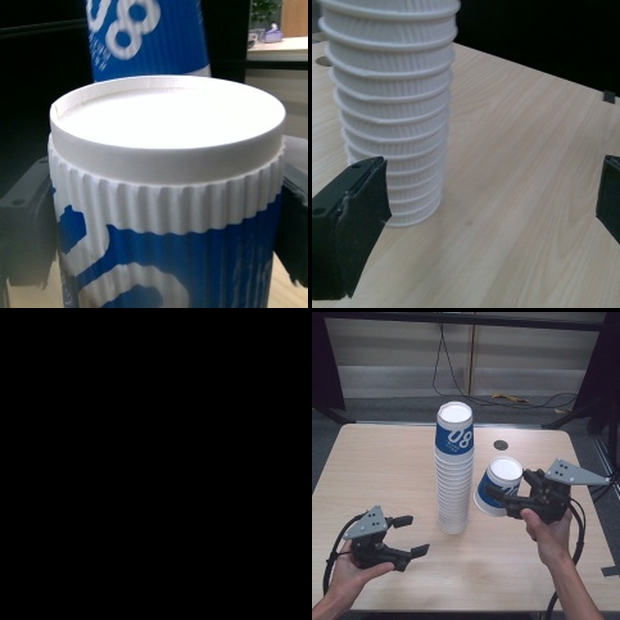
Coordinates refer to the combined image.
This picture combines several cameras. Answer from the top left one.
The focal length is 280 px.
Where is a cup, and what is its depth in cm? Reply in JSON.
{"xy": [167, 193], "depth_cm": 5.5}
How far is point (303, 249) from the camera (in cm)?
7.3
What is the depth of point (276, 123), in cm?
6.2
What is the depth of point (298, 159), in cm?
161.9
